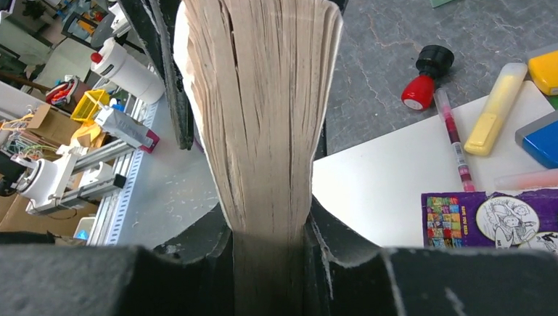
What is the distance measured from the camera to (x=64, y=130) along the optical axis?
2.83 meters

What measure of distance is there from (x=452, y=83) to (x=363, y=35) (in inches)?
7.06

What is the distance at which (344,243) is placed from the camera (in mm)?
78

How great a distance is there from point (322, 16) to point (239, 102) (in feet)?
0.10

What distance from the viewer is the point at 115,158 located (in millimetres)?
810

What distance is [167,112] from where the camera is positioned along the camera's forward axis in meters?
0.76

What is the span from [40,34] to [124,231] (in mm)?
5784

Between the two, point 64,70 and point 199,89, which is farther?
point 64,70

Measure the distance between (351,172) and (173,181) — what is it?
0.37 metres

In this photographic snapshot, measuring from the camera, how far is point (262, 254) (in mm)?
96

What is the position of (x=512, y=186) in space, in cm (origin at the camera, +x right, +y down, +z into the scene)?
(20.9, 2.5, 28.2)

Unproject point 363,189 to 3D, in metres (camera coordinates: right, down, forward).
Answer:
(0.104, 0.039, 0.387)

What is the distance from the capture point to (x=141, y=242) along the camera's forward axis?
595 mm

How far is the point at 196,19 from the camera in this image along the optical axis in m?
0.08

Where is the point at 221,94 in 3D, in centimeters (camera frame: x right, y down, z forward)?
(-1.5, -1.6, 8.1)

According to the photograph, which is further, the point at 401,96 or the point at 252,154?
the point at 401,96

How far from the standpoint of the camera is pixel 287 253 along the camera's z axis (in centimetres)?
9.7

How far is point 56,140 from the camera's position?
9.097 feet

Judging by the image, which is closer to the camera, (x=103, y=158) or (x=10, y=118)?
(x=103, y=158)

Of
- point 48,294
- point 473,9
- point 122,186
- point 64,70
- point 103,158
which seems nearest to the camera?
point 48,294

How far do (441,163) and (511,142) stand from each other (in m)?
0.07

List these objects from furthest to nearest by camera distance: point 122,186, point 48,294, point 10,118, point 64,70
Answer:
point 64,70 → point 10,118 → point 122,186 → point 48,294
